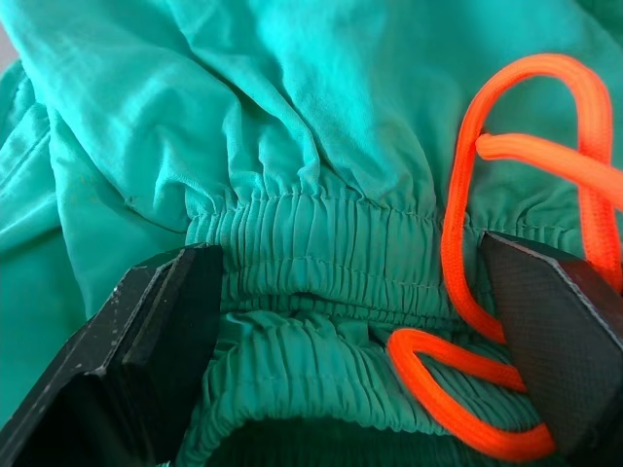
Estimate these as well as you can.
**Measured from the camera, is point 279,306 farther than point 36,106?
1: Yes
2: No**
2

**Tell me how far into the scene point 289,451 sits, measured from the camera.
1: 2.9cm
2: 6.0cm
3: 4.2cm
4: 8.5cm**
4

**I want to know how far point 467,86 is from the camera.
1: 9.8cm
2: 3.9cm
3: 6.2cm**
1

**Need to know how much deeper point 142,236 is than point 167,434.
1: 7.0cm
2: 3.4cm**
2

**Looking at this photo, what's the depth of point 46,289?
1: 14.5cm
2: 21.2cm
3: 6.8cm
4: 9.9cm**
4

